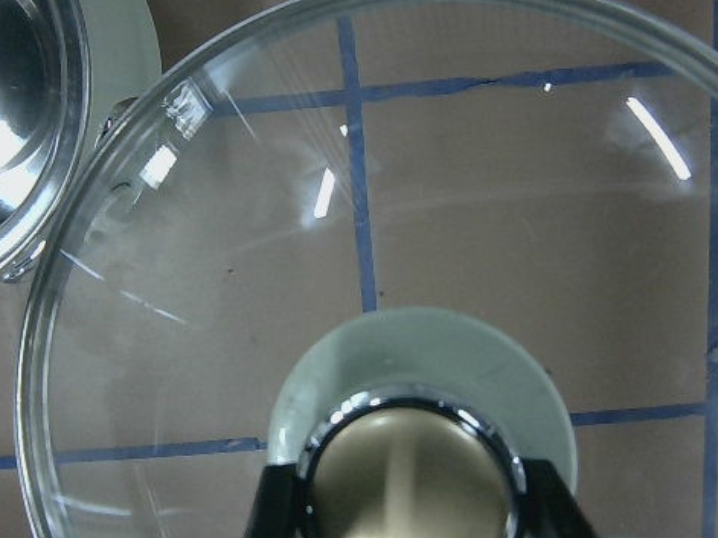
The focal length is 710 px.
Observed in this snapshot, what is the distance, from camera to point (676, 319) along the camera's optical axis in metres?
0.484

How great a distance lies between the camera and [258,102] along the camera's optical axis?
439mm

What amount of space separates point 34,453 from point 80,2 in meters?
0.207

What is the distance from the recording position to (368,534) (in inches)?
5.79

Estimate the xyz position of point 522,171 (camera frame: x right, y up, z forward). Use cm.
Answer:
(10.7, 6.4, 46.3)

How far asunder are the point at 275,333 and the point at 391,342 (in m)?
0.305

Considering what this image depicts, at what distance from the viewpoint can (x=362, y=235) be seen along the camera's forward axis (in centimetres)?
47.2

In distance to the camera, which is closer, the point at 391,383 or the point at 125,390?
the point at 391,383

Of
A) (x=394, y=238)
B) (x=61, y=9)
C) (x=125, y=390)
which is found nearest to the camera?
(x=61, y=9)

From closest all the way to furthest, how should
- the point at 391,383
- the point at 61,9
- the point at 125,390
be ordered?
the point at 391,383 < the point at 61,9 < the point at 125,390

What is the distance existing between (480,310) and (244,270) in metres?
0.161

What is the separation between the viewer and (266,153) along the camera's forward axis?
443mm

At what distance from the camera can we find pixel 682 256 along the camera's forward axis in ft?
1.556

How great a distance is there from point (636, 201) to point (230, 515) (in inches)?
13.66

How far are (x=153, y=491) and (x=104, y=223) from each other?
0.317m

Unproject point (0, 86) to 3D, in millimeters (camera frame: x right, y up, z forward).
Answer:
(-212, 108, 415)

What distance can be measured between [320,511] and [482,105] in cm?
35.2

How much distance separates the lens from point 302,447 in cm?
17.3

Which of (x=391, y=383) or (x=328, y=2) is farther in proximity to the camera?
(x=328, y=2)

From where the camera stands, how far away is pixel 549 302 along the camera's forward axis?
483 mm

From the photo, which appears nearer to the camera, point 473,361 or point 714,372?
point 473,361

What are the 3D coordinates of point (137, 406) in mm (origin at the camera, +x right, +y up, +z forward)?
(-141, -88, 456)

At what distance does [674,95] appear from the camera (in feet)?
1.469
